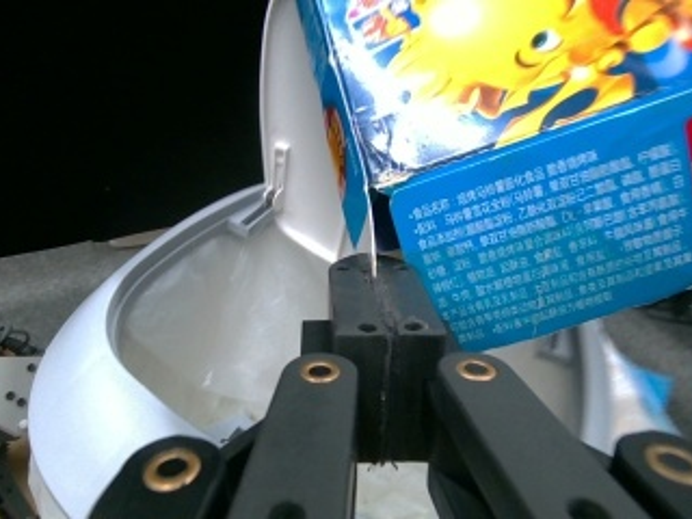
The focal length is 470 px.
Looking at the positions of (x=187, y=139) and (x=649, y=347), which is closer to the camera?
(x=187, y=139)

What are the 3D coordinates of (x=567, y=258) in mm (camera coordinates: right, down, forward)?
(56, 0, 122)

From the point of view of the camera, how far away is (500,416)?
0.062 metres

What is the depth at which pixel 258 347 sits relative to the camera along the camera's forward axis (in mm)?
273

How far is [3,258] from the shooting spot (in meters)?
1.502

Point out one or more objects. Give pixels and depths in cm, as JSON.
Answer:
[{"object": "bright blue printed cardboard carton", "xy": [561, 184], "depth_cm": 11.4}]

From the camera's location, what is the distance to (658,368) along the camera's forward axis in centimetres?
148.4

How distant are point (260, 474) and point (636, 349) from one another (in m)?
1.782

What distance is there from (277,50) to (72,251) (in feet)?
5.344

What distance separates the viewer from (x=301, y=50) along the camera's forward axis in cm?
20.6

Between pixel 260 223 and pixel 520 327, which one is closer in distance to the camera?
pixel 520 327

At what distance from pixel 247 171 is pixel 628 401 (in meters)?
1.381

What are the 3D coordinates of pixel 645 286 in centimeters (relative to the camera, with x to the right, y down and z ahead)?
(7.8, 0.7, 12.6)

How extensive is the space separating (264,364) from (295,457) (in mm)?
230

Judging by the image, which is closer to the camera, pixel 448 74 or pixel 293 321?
pixel 448 74

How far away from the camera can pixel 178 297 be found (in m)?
0.208

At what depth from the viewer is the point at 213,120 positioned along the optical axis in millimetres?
1310

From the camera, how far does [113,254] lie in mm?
1567
